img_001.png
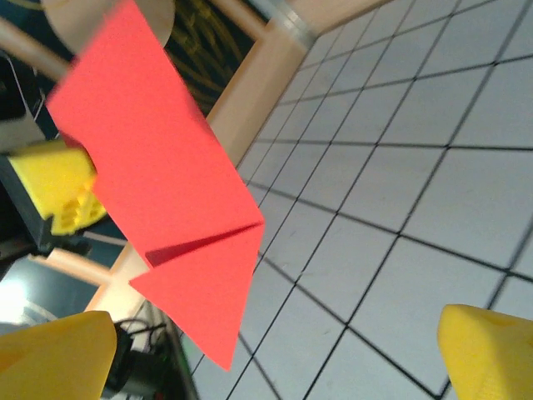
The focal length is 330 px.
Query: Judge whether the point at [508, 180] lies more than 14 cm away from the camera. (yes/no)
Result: yes
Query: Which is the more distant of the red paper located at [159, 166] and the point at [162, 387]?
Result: the point at [162, 387]
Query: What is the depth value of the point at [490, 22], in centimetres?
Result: 36.2 cm
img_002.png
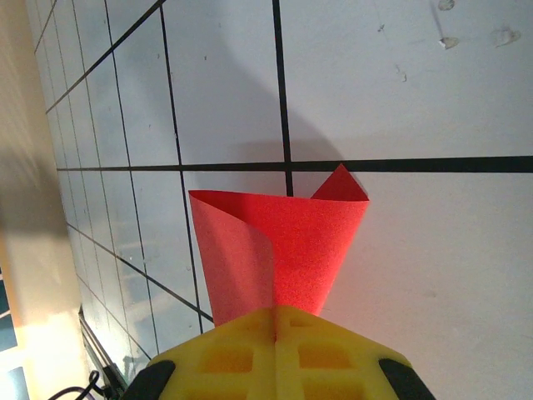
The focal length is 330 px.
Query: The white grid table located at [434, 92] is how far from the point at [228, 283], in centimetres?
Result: 9.9 cm
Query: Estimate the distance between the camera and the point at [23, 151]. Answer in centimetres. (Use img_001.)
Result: 18.0 cm
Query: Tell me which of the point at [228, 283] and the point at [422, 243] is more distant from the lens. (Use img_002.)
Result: the point at [228, 283]
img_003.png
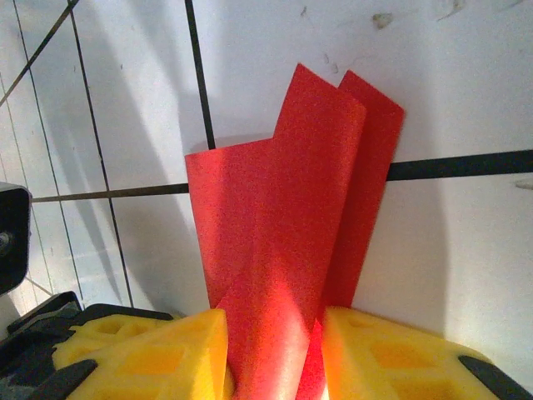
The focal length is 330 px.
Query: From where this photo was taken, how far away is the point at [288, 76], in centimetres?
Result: 8.7 cm
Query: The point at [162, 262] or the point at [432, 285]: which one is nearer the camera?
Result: the point at [432, 285]
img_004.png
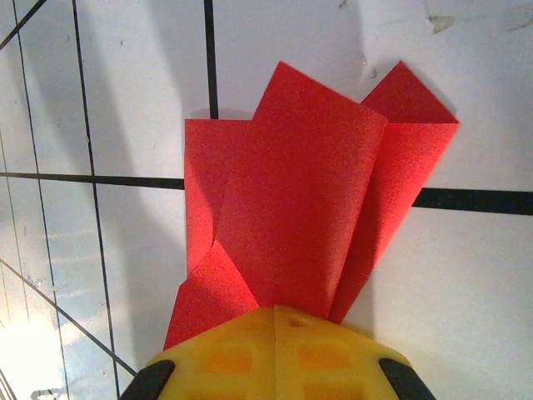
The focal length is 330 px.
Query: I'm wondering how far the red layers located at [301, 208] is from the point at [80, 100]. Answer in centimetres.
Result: 14.8 cm
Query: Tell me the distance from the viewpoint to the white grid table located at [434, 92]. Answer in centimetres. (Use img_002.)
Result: 8.9 cm
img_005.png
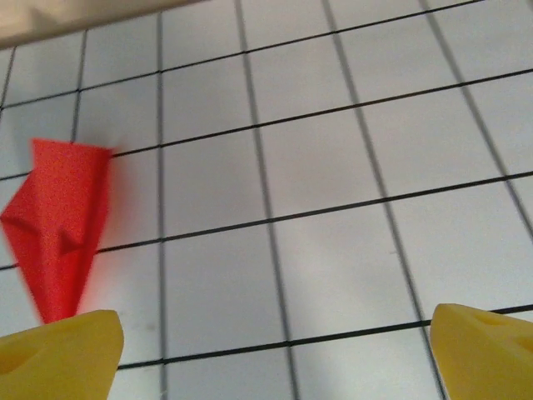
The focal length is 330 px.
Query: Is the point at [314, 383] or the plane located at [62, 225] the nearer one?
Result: the point at [314, 383]
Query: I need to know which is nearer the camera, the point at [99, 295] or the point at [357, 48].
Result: the point at [99, 295]
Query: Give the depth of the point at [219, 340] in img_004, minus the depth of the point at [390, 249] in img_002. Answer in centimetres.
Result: -3.6 cm
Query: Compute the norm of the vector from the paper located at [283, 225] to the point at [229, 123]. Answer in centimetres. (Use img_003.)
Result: 4.1 cm
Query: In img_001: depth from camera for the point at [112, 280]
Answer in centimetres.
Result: 76.8 cm
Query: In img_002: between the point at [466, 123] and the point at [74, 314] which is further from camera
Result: the point at [74, 314]
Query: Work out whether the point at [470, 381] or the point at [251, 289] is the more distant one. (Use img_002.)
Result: the point at [251, 289]
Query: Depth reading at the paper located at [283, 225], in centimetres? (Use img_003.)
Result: 8.3 cm
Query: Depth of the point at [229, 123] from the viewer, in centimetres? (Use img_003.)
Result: 10.5 cm
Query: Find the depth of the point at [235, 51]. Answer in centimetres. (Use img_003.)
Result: 9.8 cm
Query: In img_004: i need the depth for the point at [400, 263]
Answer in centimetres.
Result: 6.9 cm
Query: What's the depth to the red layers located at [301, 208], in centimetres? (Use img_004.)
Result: 7.8 cm
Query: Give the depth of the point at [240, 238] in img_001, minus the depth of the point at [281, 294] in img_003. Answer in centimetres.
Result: 6.5 cm
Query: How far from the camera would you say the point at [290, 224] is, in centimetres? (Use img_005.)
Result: 28.4 cm
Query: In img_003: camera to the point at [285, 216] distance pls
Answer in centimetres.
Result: 8.3 cm
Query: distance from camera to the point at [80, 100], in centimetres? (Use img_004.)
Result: 16.8 cm
